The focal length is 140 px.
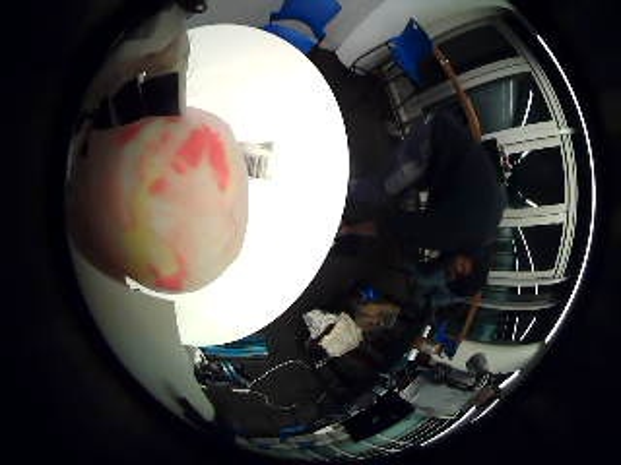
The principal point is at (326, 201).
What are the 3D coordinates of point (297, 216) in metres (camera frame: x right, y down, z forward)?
(-0.078, 0.049, 0.355)

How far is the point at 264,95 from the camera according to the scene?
0.331 m

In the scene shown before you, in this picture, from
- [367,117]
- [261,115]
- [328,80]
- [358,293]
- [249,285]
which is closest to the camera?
[249,285]

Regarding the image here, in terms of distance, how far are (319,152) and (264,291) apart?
38.9 cm

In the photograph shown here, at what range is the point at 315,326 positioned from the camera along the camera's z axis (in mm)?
867

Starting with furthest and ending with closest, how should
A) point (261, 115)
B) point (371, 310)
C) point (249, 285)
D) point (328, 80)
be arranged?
1. point (328, 80)
2. point (371, 310)
3. point (261, 115)
4. point (249, 285)

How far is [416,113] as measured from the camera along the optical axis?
6.660ft

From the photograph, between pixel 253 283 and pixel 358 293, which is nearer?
pixel 253 283

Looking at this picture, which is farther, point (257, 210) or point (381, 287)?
point (381, 287)

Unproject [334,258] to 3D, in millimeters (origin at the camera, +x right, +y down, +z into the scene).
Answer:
(45, 553, 1232)

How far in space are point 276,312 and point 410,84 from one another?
3096 mm

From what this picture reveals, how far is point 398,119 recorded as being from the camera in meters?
2.117

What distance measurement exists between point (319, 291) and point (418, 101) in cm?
297.3

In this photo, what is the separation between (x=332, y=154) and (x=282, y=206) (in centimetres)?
21.0

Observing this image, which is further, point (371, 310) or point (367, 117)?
point (367, 117)

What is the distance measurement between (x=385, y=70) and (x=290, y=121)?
9.390ft

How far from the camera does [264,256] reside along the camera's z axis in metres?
0.305

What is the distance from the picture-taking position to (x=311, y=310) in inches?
40.18

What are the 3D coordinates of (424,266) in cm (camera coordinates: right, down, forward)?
(75.8, 56.6, 97.4)

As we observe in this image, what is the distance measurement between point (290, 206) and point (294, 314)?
3.776 ft

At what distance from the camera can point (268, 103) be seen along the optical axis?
336 mm

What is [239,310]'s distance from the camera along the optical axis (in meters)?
0.253

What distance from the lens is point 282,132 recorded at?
13.84 inches
